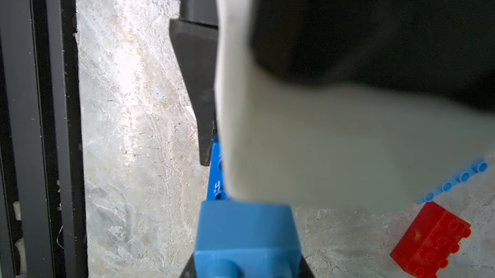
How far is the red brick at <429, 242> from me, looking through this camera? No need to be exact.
21 cm.
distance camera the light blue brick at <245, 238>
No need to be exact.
8 cm.
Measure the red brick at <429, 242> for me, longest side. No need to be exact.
6 cm.
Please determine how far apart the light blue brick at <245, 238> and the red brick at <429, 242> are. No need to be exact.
22 cm.
